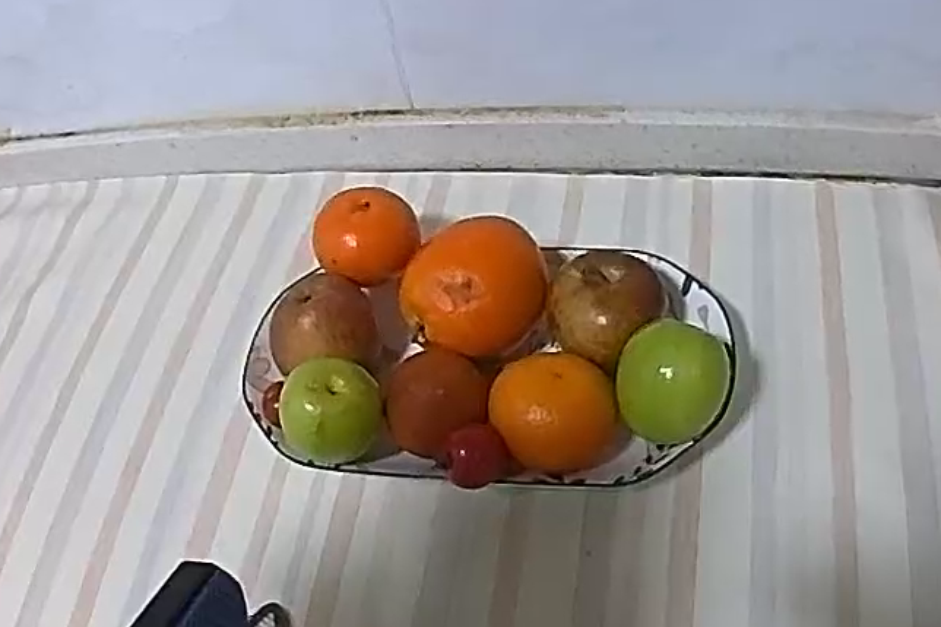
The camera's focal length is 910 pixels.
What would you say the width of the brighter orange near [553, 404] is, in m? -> Around 0.059 metres across.
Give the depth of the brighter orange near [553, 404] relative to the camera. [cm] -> 43.4 centimetres from the camera.
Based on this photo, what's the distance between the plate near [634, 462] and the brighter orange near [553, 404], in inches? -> Roughly 2.2 inches.
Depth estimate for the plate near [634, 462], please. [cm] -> Approximately 45.7 centimetres.
